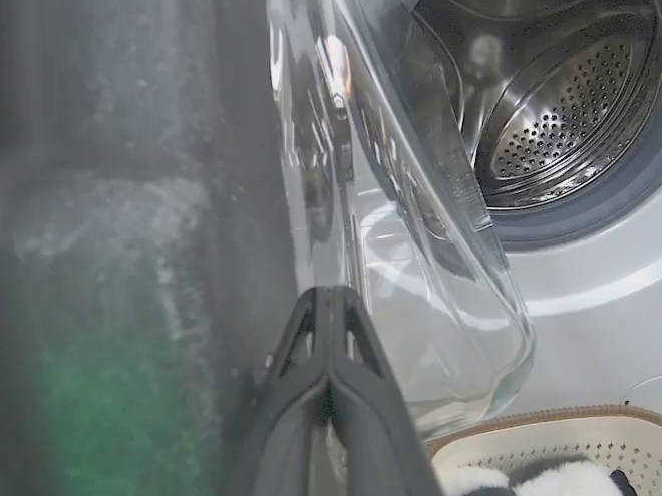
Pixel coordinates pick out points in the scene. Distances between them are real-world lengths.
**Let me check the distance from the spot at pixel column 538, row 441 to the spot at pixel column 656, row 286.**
216 millimeters

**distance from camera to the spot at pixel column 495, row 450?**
533 millimeters

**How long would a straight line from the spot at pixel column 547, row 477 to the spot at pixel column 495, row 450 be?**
62 millimeters

